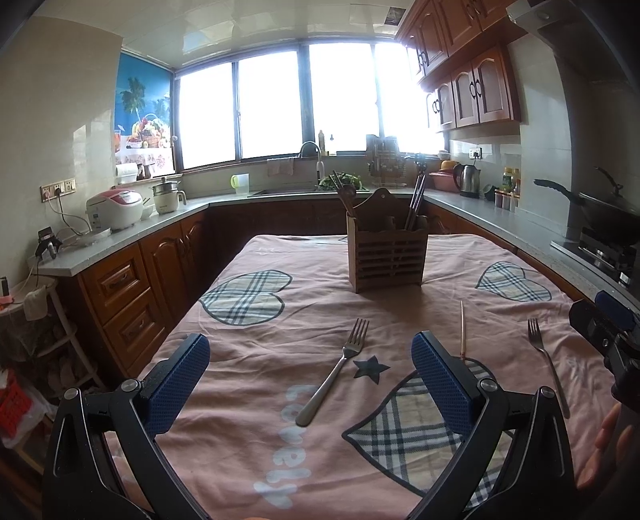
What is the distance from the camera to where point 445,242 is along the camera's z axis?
2.224 ft

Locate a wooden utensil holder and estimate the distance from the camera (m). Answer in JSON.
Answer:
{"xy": [386, 258], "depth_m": 0.431}

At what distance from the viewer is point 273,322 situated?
14.47 inches

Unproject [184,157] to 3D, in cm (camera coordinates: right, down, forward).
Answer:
(-127.0, -108.2, 214.3)

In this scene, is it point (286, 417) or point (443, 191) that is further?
point (443, 191)

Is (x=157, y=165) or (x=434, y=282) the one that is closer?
(x=434, y=282)

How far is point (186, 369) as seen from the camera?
0.269 ft

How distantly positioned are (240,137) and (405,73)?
1.659 m

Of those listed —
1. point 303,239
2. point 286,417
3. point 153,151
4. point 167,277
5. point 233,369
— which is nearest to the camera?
point 286,417

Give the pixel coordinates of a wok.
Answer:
(608, 224)

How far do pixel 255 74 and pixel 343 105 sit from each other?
899 millimetres

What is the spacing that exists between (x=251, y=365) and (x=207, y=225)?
1467 millimetres

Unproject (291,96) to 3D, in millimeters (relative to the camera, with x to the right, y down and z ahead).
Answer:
(-151, -1509, 1881)

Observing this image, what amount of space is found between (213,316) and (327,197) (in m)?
1.220

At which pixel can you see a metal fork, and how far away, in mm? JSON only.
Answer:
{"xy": [336, 370], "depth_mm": 272}

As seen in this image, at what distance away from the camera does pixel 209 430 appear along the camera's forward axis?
19.3cm

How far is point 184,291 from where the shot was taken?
128.5 cm

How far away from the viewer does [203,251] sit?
150.4 centimetres

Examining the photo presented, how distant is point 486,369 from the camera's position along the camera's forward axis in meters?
0.231

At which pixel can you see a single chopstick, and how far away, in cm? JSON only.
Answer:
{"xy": [462, 330], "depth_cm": 30.6}

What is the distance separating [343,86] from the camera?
1800 millimetres

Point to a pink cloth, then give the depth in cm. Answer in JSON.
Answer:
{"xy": [280, 328], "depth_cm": 35.3}
